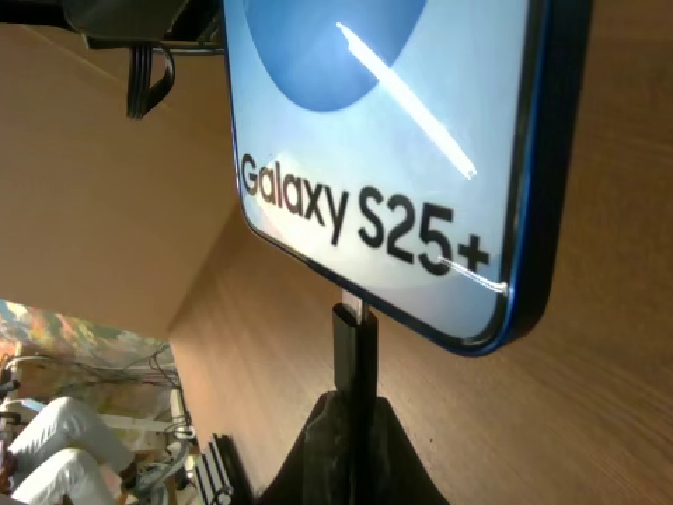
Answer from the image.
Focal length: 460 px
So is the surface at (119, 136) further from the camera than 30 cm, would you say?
Yep.
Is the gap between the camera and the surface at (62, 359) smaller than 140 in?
Yep.
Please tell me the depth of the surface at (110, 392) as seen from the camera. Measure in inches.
97.3 in.
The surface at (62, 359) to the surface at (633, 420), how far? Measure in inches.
105.5 in.
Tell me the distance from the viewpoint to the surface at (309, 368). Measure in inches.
21.0 in.
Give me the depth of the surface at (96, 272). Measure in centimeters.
80.5 cm.
